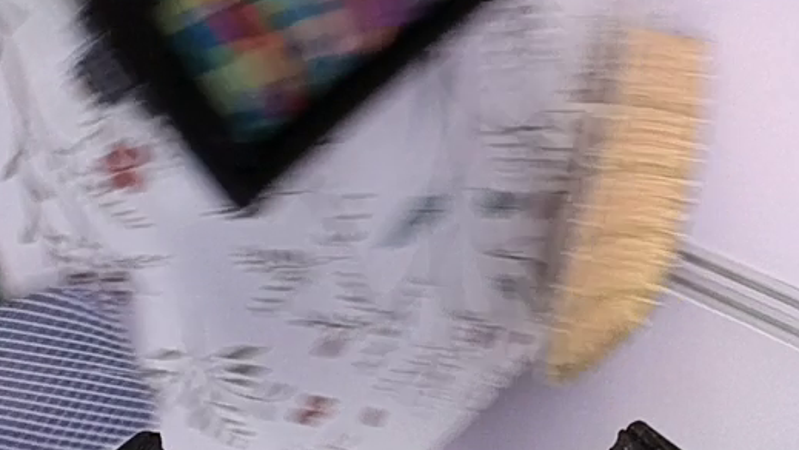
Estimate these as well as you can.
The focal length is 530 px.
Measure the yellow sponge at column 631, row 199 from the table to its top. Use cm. 2.6 centimeters
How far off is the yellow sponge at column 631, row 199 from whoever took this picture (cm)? 29.5 centimeters
